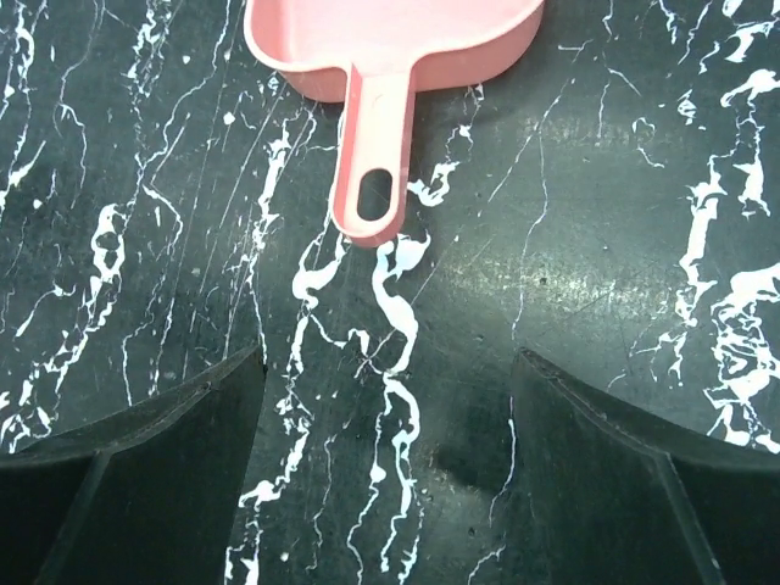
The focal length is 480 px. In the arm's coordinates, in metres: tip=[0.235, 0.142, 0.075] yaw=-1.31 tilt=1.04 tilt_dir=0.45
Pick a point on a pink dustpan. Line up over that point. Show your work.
Pink dustpan: pixel (363, 54)
Going straight down, the gripper lands at: (428, 362)
Error right in the image ≈ -0.030 m
Error up in the image ≈ 0.148 m
Image right, in the arm's axes = (cos(yaw), sin(yaw)) = (cos(-1.31), sin(-1.31)) = (0.258, -0.966)
Image up, in the arm's axes = (-sin(yaw), cos(yaw)) = (0.966, 0.258)
Move = error right · image right + error up · image up = -0.030 · (0.258, -0.966) + 0.148 · (0.966, 0.258) = (0.135, 0.067) m
Goal = tip + move = (0.235, 0.142) + (0.135, 0.067) = (0.370, 0.209) m
Length of the move = √(0.135² + 0.067²) = 0.151 m
Already lined up (within 0.02 m)? 0.151 ≥ 0.02, so no
